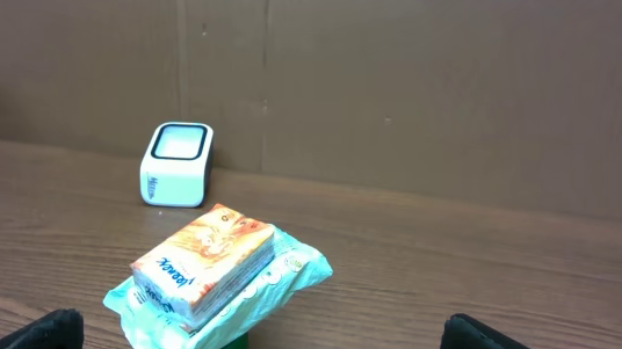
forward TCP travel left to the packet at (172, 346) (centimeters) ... 7
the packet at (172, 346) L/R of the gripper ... left
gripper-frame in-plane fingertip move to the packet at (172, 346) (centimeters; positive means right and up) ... (-5, -8)
